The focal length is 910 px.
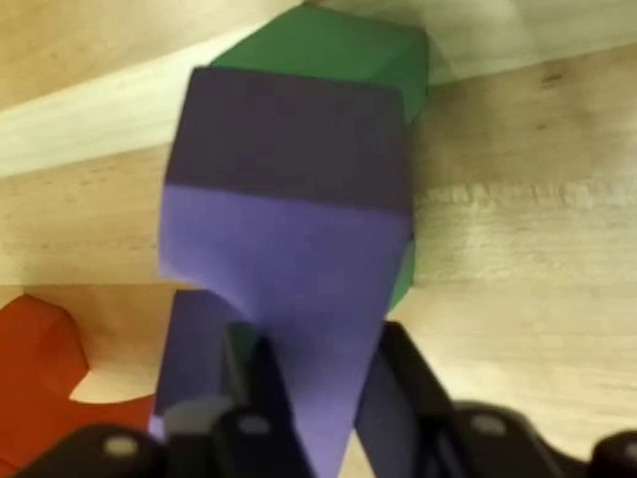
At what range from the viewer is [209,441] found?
0.122m

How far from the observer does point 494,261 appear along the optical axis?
233 millimetres

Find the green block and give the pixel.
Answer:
(354,50)

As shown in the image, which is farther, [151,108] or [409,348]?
[151,108]

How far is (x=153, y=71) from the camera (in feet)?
0.880

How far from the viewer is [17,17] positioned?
0.294 meters

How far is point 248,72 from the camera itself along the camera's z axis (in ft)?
0.576

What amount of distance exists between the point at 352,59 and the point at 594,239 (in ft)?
0.220

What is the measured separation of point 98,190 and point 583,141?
0.571 ft

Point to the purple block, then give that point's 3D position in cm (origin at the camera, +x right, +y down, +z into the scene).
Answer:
(287,235), at (-0.5, -0.1, 15.0)

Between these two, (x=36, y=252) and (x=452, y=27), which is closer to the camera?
(x=452, y=27)

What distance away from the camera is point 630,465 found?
0.125 meters

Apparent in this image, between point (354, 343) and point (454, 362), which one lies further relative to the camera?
point (454, 362)

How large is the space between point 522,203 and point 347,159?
0.076 meters

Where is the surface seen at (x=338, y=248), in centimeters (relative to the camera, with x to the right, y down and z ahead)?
(0.3, 0.2, 15.1)

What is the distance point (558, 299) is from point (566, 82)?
0.180 ft

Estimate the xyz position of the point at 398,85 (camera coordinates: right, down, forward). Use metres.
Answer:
(0.016, -0.033, 0.205)

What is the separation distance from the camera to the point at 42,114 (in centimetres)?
31.2

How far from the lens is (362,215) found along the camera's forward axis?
0.484 ft
